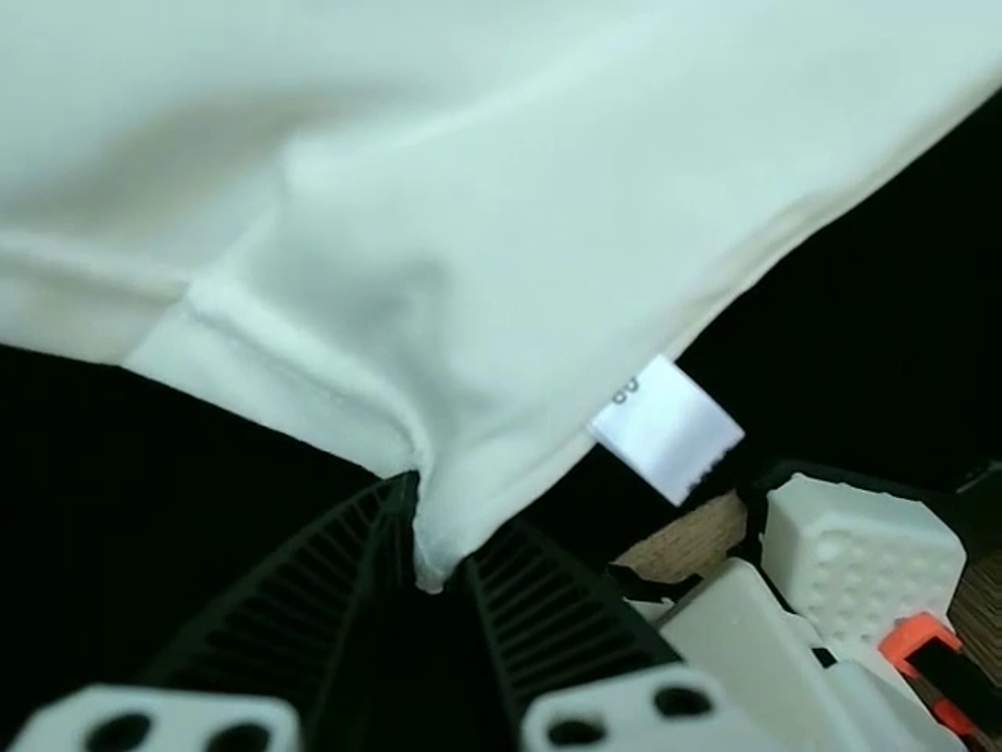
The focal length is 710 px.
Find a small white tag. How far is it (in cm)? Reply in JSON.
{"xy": [677, 430], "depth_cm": 15.5}
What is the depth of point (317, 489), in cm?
15.8
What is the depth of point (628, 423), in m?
0.153
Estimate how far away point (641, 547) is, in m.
0.176
